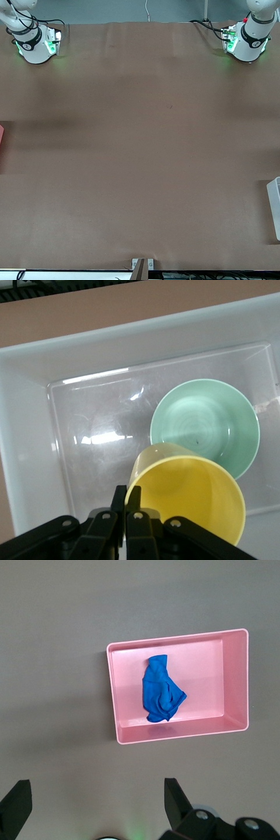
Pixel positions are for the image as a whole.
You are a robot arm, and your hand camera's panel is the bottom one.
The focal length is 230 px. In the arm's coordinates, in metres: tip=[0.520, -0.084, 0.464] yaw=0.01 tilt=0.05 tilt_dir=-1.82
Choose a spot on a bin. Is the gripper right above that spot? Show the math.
Bin: at (114, 700)
Where the gripper would land: (109, 694)
Offset right in the image ≈ 0.014 m
Offset up in the image ≈ -0.006 m
Image right, in the arm's axes = (cos(yaw), sin(yaw)) = (cos(0.01), sin(0.01)) = (1.000, 0.010)
Image up, in the arm's axes = (-sin(yaw), cos(yaw)) = (-0.010, 1.000)
Move = offset right * image right + offset up * image up = 0.014 * (1.000, 0.010) + (-0.006) * (-0.010, 1.000) = (0.014, -0.006) m
Target = tip + move = (0.520, -0.084) + (0.014, -0.006) = (0.534, -0.090) m
Length of the move = sqrt(0.014^2 + (-0.006)^2) = 0.015 m
Lined up (within 0.02 m)? 0.015 < 0.02, so yes
